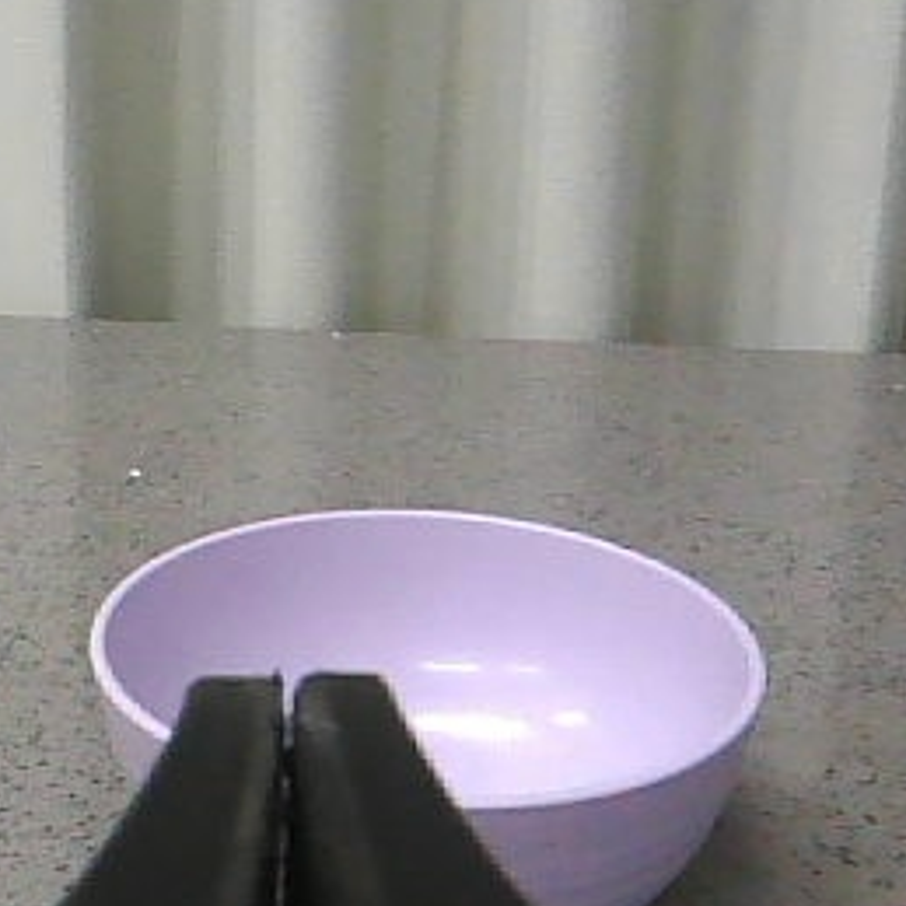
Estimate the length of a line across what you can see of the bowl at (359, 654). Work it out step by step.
Physical span: about 13.2 cm
Edge pixels: (136, 569), (725, 793)
Apparent span = sqrt((725 - 136)^2 + (793 - 569)^2) = 630 px
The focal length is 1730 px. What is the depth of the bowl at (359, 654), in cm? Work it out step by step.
Depth = focal length * physical span / apparent span = 1730 * 13.2 / 630 = 36.2 cm
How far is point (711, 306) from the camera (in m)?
0.80
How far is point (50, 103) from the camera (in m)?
0.77
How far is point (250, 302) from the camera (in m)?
0.80
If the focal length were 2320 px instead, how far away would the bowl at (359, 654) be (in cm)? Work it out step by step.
Depth = focal length * physical span / apparent span = 2320 * 13.2 / 630 = 48.6 cm
